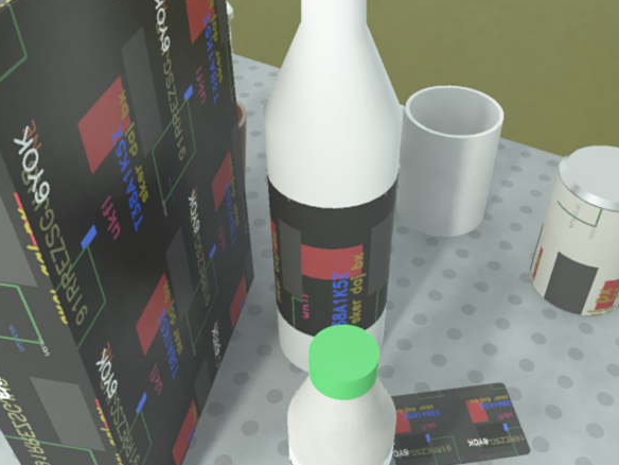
Compute the depth difference, the mug at <447, 162> minus pixel <351, 253>. -> 129 millimeters
Looking at this photo, would you say pixel <554, 300> is nearer to the camera than pixel <190, 225>? (Y/N) -> N
depth from camera for the can at <597, 228> -> 434 millimeters
